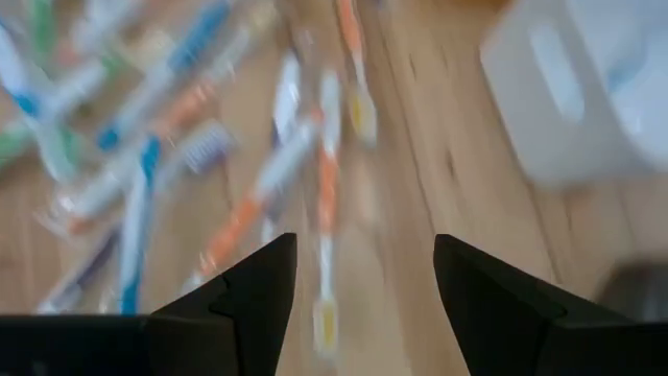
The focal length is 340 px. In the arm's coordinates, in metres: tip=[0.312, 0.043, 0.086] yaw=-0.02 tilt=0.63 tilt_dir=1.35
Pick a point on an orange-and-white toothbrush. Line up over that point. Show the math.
Orange-and-white toothbrush: at (326, 308)
Spot straight below the gripper: (328, 261)
Error right in the picture ≈ 0.000 m
Error up in the picture ≈ -0.027 m
Picture right, in the arm's axes = (cos(yaw), sin(yaw)) = (cos(-0.02), sin(-0.02)) = (1.000, -0.020)
Picture up, in the arm's axes = (-sin(yaw), cos(yaw)) = (0.020, 1.000)
Move = error right × picture right + error up × picture up = 0.000 × (1.000, -0.020) + (-0.027) × (0.020, 1.000) = (-0.001, -0.027) m
New position = tip + move = (0.312, 0.043) + (-0.001, -0.027) = (0.311, 0.016) m
Distance to move = √((-0.001)² + (-0.027)²) = 0.027 m
Lined up before moving (within 0.02 m)? 0.027 ≥ 0.02, so no
